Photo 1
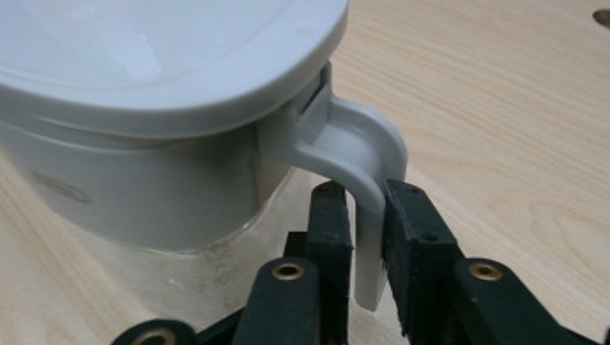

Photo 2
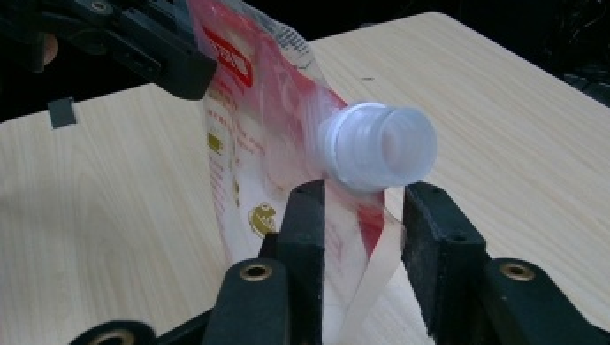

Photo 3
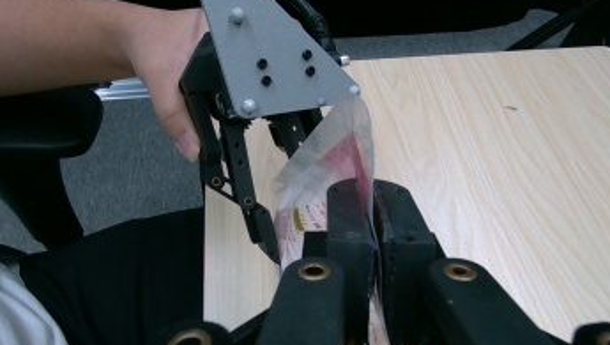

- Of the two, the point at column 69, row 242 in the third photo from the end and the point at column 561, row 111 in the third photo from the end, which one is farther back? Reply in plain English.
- The point at column 561, row 111 in the third photo from the end is farther.
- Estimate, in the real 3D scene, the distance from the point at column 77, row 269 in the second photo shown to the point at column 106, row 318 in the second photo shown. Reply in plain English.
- About 0.049 m apart.
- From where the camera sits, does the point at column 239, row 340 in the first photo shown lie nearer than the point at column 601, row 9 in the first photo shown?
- yes
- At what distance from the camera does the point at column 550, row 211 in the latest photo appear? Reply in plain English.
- Somewhere near 0.386 m.
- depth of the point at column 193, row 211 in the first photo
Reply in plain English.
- The camera is 0.084 m from the point at column 193, row 211 in the first photo.
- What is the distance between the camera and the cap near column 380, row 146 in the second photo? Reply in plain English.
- Roughly 0.091 m.
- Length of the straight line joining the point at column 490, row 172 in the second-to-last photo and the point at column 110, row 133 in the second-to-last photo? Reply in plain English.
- It comes to 0.362 m.
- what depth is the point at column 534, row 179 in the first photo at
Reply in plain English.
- 0.201 m.
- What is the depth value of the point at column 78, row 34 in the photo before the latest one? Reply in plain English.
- 0.162 m or so.
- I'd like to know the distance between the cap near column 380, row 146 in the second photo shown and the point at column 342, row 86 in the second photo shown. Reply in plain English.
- They're about 0.364 m apart.
